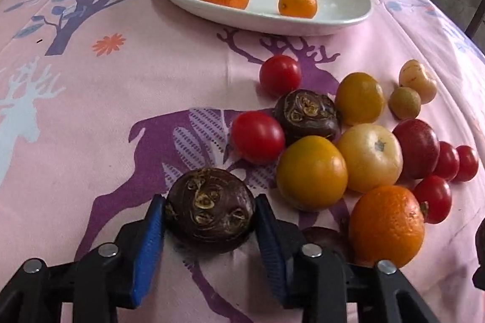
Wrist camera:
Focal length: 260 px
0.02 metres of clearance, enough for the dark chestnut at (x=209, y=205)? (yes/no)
no
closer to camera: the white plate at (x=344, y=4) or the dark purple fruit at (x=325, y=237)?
the dark purple fruit
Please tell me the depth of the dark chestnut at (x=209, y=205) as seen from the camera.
108 millimetres
